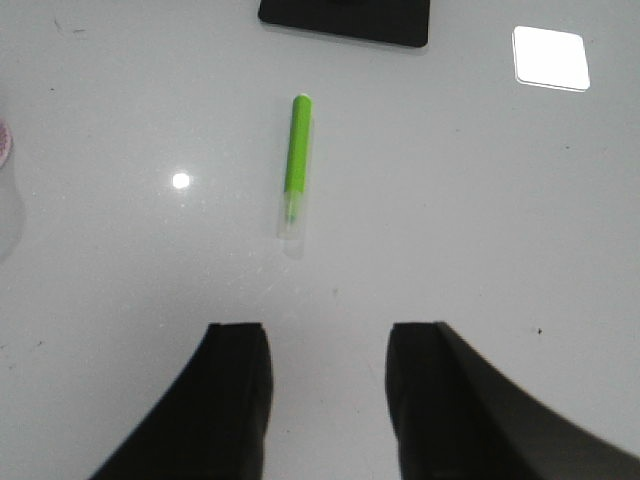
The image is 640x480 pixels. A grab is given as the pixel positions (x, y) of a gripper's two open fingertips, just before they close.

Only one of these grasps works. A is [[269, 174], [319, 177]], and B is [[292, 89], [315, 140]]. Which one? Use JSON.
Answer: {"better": "A", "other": "slips"}

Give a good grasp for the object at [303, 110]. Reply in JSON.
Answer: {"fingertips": [[275, 148], [320, 152]]}

